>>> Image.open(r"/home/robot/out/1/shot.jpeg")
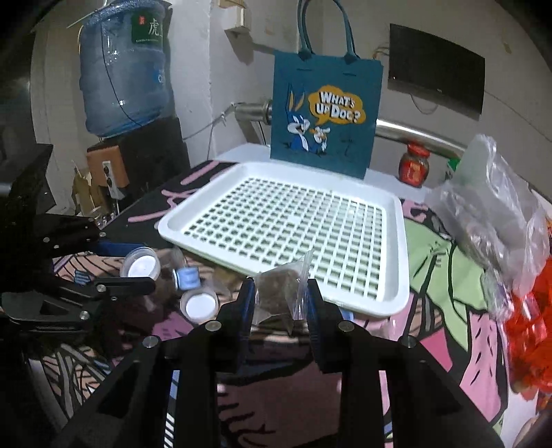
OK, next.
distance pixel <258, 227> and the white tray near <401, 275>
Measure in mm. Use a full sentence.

The 3D distance between pixel <258, 227> and the white tray near <401, 275> comes to 195 mm.

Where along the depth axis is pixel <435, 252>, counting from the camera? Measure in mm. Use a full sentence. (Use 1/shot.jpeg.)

From the look of it, pixel <435, 252> is 267 mm from the camera.

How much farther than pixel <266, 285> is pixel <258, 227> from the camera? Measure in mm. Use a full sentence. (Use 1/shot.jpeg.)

The depth of pixel <258, 227> exceeds that of pixel <266, 285> by 175 mm.

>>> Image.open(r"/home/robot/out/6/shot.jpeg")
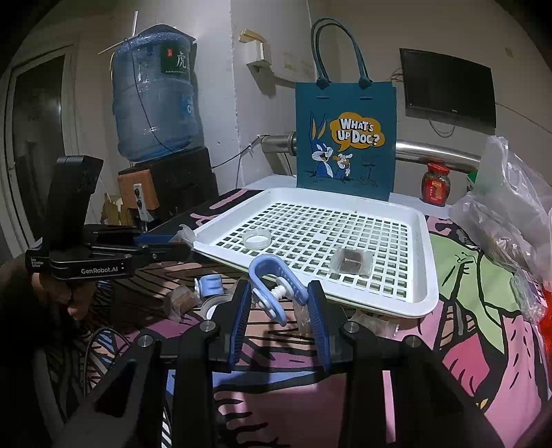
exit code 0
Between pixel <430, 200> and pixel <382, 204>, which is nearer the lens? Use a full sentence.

Looking at pixel <382, 204> and pixel <430, 200>, what sits nearer the lens is pixel <382, 204>.

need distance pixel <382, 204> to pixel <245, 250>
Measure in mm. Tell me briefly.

The Euclidean distance from pixel <382, 204> to pixel <245, 250> measures 253 mm.

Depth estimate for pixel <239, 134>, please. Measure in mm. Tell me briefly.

Pixel <239, 134> sits 585 mm from the camera.

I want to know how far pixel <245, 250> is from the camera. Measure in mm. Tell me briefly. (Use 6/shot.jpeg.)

Along the camera's viewing axis, pixel <245, 250> is 292 mm out.

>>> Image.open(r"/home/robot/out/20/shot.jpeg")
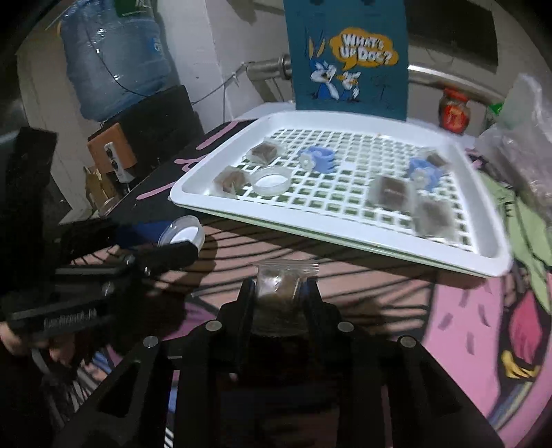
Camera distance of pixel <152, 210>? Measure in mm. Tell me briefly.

The camera depth at pixel <152, 210> is 240 mm.

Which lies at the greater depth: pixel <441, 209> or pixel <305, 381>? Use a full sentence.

Checking pixel <441, 209> against pixel <305, 381>, the farther from the camera turns out to be pixel <441, 209>.

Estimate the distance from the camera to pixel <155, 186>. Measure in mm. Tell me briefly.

In camera coordinates, pixel <155, 186> has a depth of 283 mm.

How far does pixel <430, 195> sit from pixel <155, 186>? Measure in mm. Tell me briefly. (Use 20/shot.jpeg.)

The distance separating pixel <155, 186> and pixel <430, 195> is roughly 362 mm.

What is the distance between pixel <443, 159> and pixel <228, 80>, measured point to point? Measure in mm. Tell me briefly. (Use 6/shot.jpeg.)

The distance separating pixel <443, 159> and pixel <228, 80> is roughly 651 mm.

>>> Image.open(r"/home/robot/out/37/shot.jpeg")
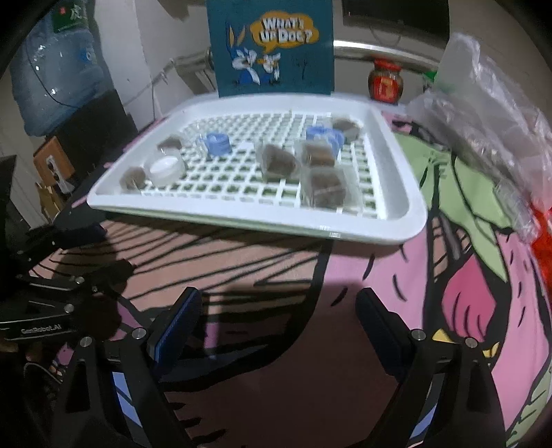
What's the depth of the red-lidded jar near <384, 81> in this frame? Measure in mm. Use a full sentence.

The red-lidded jar near <384, 81> is at a depth of 328 mm.

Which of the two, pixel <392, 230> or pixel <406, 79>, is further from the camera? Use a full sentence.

Of the two, pixel <392, 230> and pixel <406, 79>, the farther is pixel <406, 79>.

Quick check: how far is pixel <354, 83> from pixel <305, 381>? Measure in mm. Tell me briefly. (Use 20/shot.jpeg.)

distance from pixel <354, 83> to pixel <305, 381> is roughly 493 mm

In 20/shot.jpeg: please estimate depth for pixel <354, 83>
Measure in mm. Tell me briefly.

The distance from the camera to pixel <354, 83> is 347 mm.

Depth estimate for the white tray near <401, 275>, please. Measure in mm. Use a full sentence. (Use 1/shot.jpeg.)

The distance from the camera to the white tray near <401, 275> is 198 mm.

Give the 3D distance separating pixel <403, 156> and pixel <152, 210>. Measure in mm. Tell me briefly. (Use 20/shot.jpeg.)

From pixel <403, 156> to pixel <152, 210> it is 333 mm.

